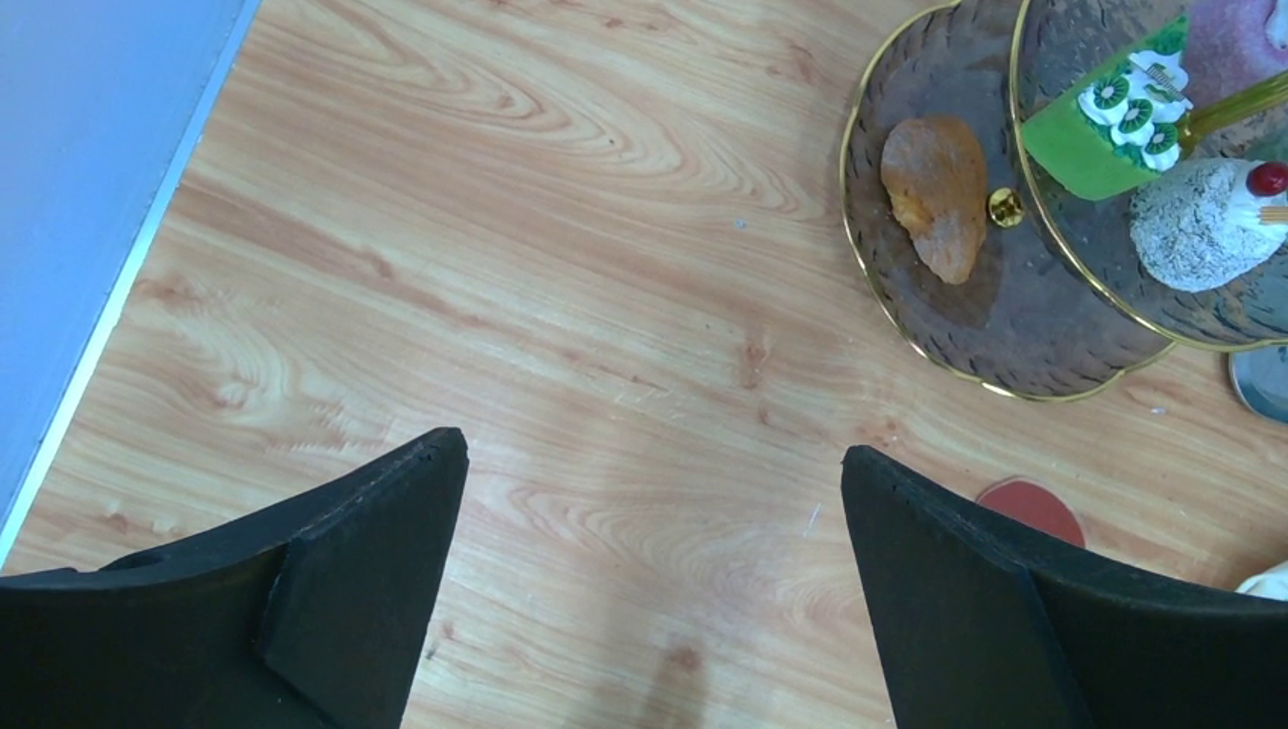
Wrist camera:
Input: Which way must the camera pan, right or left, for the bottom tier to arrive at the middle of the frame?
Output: right
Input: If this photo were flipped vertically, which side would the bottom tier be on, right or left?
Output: right
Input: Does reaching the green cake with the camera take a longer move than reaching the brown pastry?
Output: no
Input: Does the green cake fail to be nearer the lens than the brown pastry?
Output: no
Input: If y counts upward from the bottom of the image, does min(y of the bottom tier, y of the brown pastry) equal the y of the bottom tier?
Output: yes
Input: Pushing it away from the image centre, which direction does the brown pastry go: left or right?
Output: right
